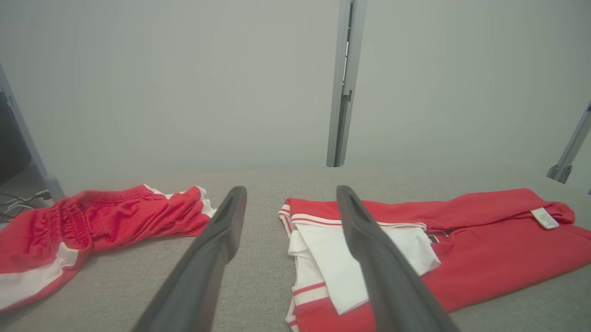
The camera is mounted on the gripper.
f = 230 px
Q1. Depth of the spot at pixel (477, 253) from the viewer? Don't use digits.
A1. twenty-five centimetres

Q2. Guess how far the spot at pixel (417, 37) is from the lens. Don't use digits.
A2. sixty-five centimetres

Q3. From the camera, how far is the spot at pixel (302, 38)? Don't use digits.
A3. sixty-three centimetres

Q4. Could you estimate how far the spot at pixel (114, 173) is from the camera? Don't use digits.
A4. seventy-five centimetres

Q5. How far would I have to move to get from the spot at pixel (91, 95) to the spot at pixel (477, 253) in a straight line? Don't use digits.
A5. ninety-five centimetres

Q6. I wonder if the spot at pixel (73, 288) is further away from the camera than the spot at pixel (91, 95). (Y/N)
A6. N

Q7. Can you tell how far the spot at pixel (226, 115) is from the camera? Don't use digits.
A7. seventy-one centimetres

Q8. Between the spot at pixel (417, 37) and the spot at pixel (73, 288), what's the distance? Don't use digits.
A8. ninety centimetres

